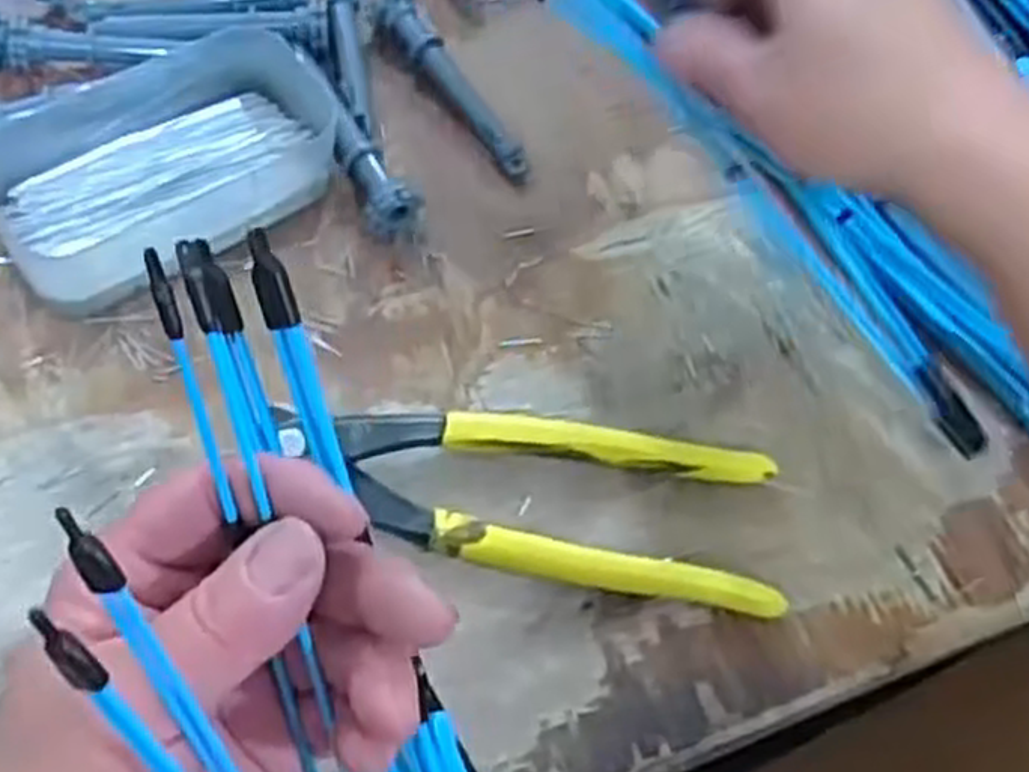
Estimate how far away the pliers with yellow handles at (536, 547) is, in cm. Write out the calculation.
Edges: (370, 521), (783, 592)
Real span: about 12.9 cm
Apparent span = sqrt((783 - 370)^2 + (592 - 521)^2) = 419 px
Focal length: about 1110 px
Depth = focal length * real span / apparent span = 1110 * 12.9 / 419 = 34.2 cm
